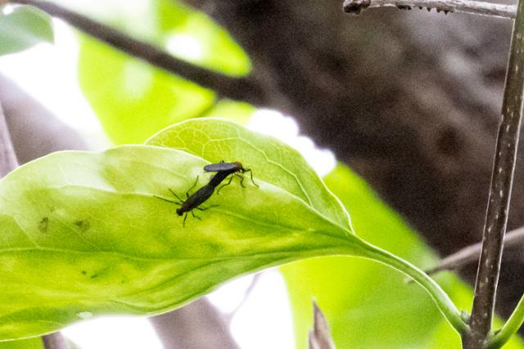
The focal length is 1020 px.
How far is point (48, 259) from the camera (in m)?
0.177
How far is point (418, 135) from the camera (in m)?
0.255
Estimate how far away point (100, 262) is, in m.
0.178
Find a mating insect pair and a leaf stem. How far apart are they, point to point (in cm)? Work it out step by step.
Mating insect pair: at (209, 187), depth ≈ 17.7 cm
Leaf stem: at (422, 282), depth ≈ 18.5 cm
Difference across the image ≈ 4.2 cm
Depth difference = 18.5 - 17.7 = 0.8 cm
Straight-line distance = √(difference across the image² + depth difference²) = √(4.2² + 0.8²) = 4.3 cm
